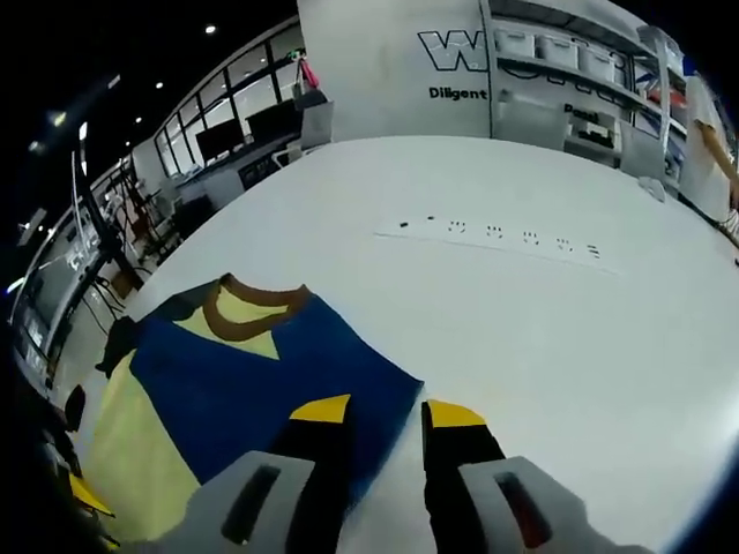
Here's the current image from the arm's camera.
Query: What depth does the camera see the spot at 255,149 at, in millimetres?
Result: Depth: 1613mm.
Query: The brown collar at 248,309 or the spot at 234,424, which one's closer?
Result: The closer one is the spot at 234,424.
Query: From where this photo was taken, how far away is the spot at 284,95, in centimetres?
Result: Roughly 240.1cm from the viewpoint.
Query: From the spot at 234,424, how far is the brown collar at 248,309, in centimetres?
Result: Somewhere around 11.1cm.
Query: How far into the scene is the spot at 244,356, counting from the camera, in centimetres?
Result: Roughly 16.3cm.
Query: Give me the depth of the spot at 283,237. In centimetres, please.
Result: Estimated at 29.9cm.
